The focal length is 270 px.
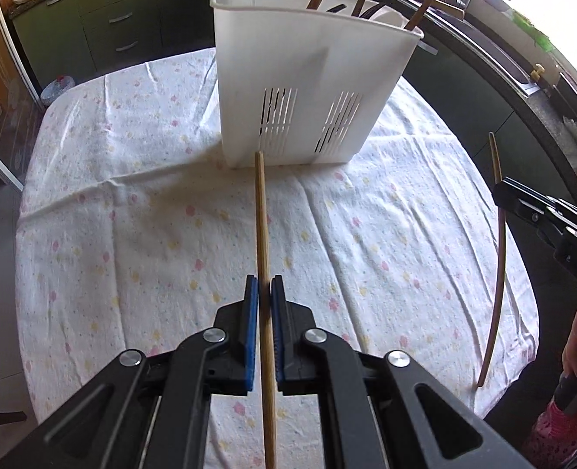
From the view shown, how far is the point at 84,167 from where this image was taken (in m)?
0.218

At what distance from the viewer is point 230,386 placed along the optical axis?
6.9 cm

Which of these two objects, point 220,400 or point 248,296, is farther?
point 220,400

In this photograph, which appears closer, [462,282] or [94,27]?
[462,282]

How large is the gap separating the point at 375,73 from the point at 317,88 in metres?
0.045

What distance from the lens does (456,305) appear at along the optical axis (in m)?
0.226

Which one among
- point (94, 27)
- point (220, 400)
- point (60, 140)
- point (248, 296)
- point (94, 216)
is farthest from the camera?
point (94, 27)

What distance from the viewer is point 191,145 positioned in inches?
9.70

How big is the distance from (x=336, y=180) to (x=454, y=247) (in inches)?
5.98

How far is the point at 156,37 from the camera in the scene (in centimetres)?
120.8

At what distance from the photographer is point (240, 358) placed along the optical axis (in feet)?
0.247

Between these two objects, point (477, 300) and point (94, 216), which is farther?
point (477, 300)

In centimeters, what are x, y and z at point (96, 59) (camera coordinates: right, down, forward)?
(-116.1, -107.9, 105.9)

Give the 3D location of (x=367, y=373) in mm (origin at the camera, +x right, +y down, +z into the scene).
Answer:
(25, 43, 72)

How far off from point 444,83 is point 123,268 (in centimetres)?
74.9

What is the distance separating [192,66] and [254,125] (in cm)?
21.8

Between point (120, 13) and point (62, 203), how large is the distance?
5.211 ft

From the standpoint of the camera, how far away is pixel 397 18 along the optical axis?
0.144 m

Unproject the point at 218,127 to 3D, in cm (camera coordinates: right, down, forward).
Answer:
(-7.4, -11.4, 26.3)

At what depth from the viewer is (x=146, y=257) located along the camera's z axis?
0.644ft

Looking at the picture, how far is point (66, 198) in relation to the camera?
0.196 m

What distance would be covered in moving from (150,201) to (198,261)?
7.4 cm

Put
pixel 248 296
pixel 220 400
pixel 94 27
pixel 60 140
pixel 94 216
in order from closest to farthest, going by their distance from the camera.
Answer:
pixel 248 296 → pixel 220 400 → pixel 94 216 → pixel 60 140 → pixel 94 27
